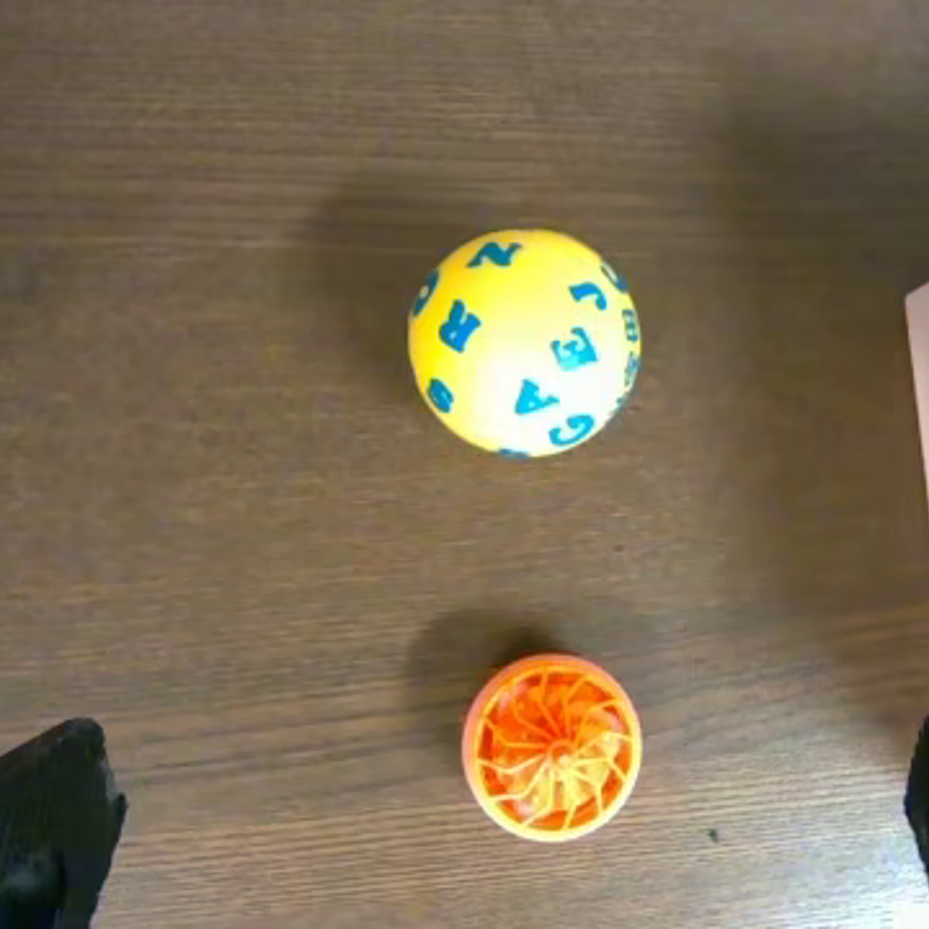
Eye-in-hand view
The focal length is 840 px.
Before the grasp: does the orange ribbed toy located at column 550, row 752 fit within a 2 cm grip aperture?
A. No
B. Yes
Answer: A
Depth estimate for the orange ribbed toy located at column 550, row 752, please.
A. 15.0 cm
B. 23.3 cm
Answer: B
